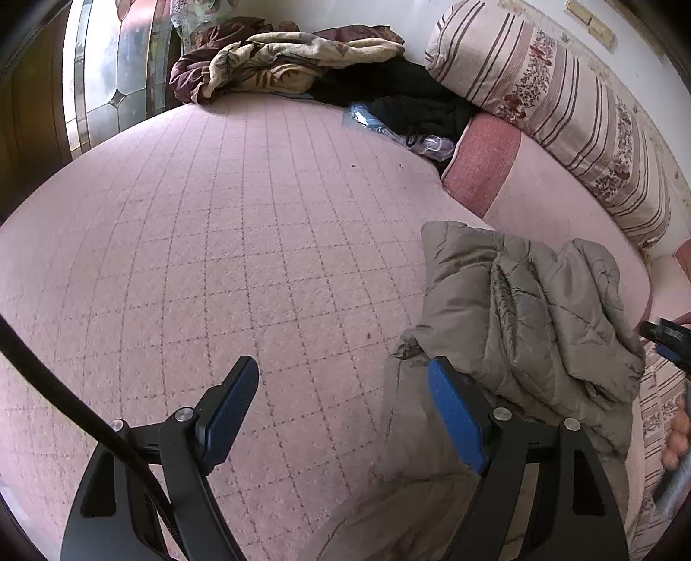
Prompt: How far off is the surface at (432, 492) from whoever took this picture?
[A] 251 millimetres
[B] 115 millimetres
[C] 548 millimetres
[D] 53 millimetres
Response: [B] 115 millimetres

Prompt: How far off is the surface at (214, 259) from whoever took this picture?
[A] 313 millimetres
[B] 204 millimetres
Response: [B] 204 millimetres

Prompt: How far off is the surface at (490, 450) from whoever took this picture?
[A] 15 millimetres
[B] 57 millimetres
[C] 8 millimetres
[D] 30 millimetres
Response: [B] 57 millimetres

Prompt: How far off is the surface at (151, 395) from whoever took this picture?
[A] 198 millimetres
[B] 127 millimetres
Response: [B] 127 millimetres

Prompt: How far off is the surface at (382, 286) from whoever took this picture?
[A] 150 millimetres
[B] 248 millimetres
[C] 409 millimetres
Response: [B] 248 millimetres

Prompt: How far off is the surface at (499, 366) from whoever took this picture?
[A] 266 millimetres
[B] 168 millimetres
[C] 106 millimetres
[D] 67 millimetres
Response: [B] 168 millimetres

